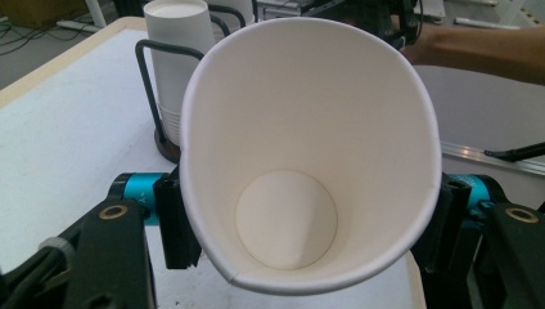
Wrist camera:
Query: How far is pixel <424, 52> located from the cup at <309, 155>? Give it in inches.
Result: 13.2 in.
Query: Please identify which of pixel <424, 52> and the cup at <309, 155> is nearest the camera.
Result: The cup at <309, 155>.
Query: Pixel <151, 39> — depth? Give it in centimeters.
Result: 24.1 cm.
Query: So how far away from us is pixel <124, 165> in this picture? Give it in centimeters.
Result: 30.4 cm.
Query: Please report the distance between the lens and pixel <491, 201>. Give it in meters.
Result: 0.080 m.
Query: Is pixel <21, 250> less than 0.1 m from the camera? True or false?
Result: False.
